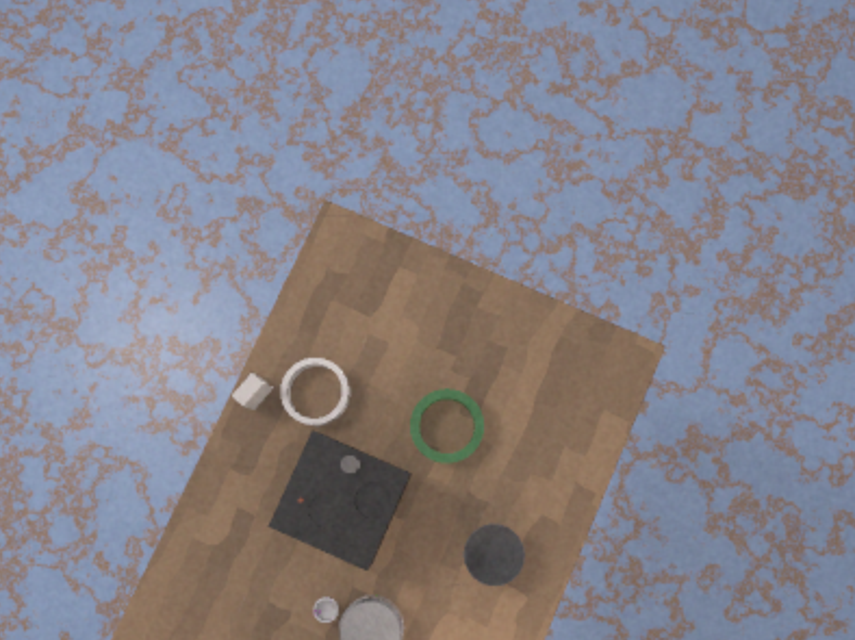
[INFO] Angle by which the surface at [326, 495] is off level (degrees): 8
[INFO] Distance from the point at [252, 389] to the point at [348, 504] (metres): 0.20
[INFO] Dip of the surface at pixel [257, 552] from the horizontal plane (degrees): 0
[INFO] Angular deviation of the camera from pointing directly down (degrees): 13
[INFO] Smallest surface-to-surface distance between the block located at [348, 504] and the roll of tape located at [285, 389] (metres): 0.01
